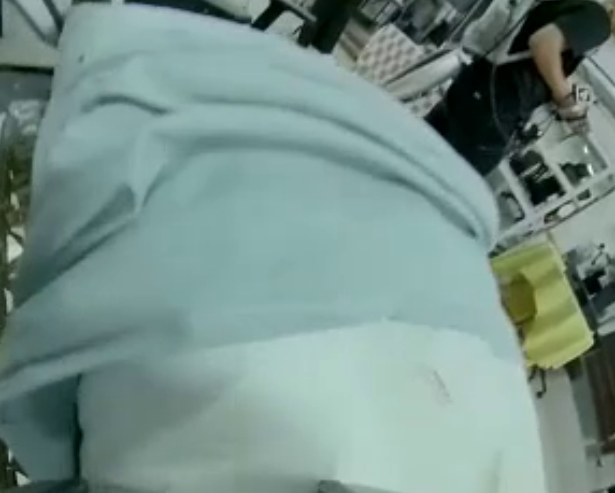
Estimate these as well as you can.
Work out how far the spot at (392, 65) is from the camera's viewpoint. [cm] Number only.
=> 244
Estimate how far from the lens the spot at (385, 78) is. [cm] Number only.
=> 247
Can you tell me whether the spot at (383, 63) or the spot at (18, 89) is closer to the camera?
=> spot at (18, 89)
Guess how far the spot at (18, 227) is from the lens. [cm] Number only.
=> 18
